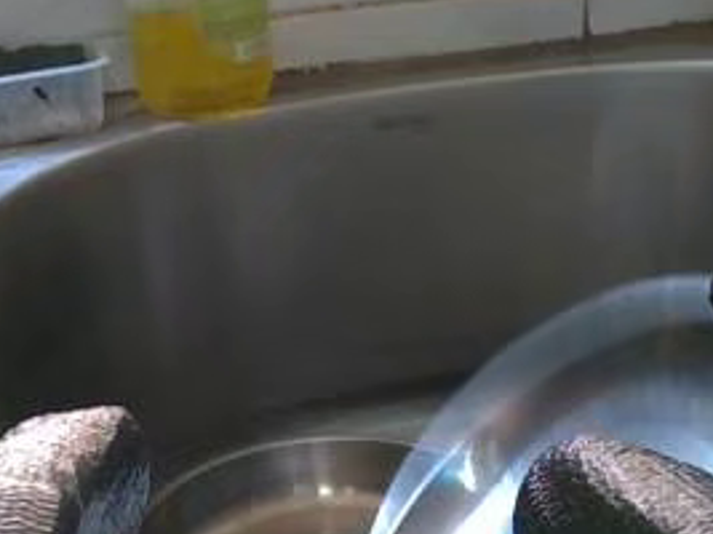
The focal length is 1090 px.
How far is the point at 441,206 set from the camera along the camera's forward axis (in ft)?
1.945

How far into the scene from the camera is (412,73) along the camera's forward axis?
598mm

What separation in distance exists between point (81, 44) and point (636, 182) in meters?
0.306

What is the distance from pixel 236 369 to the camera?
1.905 feet

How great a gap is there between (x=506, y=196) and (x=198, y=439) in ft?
0.688

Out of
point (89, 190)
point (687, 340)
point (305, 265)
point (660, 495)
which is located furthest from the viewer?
point (305, 265)

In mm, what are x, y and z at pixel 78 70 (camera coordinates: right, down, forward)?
(-132, -93, 513)

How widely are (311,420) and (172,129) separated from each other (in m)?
0.178

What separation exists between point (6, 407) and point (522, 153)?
12.40 inches

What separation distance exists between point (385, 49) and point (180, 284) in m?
0.184

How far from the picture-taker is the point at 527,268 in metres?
0.610

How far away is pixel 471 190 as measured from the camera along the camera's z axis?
1.944ft

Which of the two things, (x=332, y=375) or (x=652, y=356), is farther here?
(x=332, y=375)

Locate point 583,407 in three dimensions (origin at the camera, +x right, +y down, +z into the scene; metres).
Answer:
(0.081, 0.051, 0.396)

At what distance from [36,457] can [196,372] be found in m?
0.488

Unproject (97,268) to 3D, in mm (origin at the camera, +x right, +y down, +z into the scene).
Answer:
(-122, 1, 503)

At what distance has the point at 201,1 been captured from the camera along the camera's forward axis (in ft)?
1.723

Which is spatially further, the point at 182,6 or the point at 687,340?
the point at 182,6

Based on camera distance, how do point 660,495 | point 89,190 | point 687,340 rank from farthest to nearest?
point 89,190, point 687,340, point 660,495

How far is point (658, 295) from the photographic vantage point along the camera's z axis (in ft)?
1.248

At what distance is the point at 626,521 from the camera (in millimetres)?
86

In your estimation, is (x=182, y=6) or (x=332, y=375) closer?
(x=182, y=6)

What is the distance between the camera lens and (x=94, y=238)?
19.75 inches
